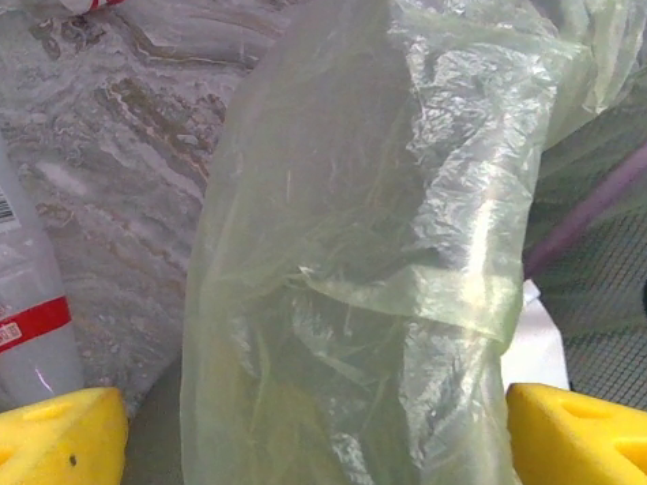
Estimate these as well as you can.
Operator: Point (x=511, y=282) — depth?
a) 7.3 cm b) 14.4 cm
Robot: a) 7.3 cm
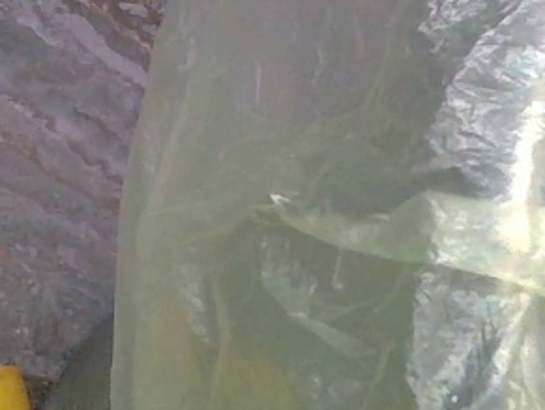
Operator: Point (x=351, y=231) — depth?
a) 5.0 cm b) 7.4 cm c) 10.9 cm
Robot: b) 7.4 cm
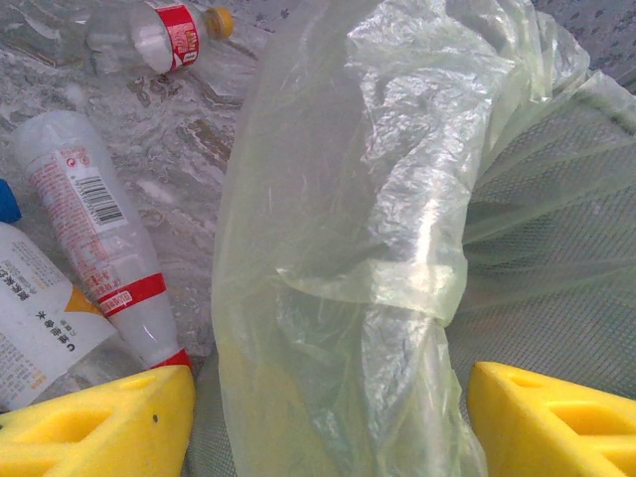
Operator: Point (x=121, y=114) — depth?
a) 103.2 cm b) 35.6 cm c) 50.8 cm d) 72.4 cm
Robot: b) 35.6 cm
